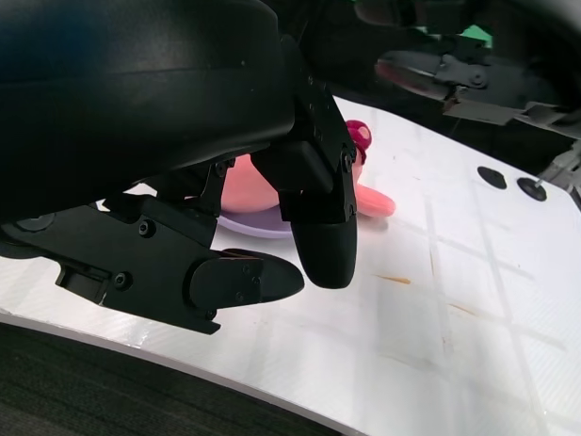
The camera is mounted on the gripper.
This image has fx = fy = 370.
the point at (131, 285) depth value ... 0.084 m
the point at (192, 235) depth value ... 0.100 m
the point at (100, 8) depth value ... 0.056 m
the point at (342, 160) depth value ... 0.123 m
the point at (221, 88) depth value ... 0.069 m
